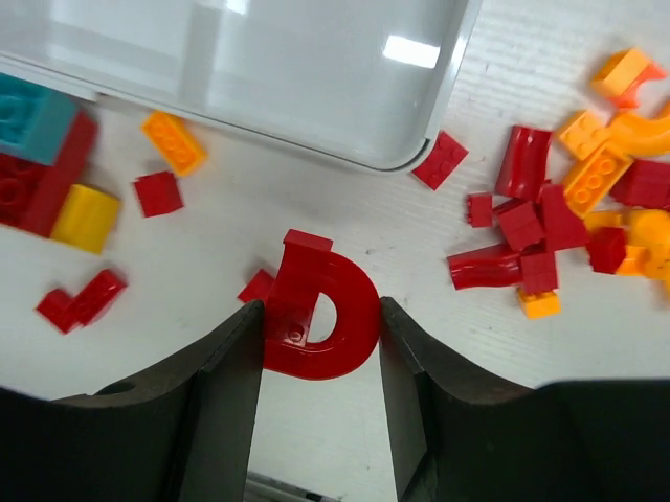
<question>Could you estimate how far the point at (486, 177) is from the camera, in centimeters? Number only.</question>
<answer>20.1</answer>
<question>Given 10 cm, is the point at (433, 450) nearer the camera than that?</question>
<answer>yes</answer>
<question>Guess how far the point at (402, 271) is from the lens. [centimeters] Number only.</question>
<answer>22.1</answer>
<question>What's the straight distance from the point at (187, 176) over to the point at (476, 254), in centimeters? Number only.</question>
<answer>15.5</answer>
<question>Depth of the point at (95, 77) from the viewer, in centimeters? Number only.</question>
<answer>19.8</answer>
